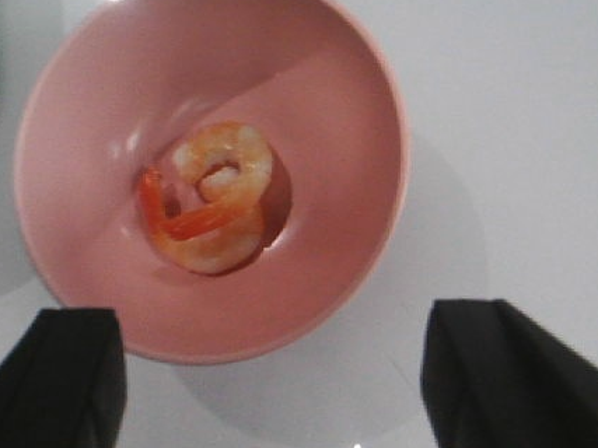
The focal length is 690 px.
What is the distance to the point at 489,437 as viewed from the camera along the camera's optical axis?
0.280 ft

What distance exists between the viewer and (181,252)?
258 millimetres

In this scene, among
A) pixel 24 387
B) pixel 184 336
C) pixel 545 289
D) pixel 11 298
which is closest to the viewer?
pixel 24 387

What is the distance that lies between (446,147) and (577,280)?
0.069 meters

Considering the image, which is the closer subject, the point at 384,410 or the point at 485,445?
the point at 485,445

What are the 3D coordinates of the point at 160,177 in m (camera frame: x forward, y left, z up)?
(0.270, 0.055, 0.018)

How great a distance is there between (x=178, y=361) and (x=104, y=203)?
0.258ft

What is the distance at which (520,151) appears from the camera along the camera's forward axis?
27.5 centimetres

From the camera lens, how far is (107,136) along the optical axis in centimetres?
26.2

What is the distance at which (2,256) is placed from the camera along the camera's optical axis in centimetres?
29.4

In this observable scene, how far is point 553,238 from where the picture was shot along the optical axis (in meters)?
0.270

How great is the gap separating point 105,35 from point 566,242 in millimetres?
187

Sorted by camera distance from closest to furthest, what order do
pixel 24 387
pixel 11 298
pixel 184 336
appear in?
pixel 24 387 → pixel 184 336 → pixel 11 298

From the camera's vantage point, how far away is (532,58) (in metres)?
0.278

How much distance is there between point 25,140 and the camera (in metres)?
0.233

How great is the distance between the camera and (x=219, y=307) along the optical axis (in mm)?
246

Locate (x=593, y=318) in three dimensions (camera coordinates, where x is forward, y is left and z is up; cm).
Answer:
(26.6, -10.7, -3.4)

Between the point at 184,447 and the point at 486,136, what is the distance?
0.559ft

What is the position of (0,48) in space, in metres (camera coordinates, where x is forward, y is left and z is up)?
(0.303, 0.136, 0.080)

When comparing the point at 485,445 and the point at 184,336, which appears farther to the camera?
the point at 184,336

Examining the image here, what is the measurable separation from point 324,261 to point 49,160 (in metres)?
0.104

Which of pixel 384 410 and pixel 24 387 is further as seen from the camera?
pixel 384 410

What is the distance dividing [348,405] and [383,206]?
8.8cm
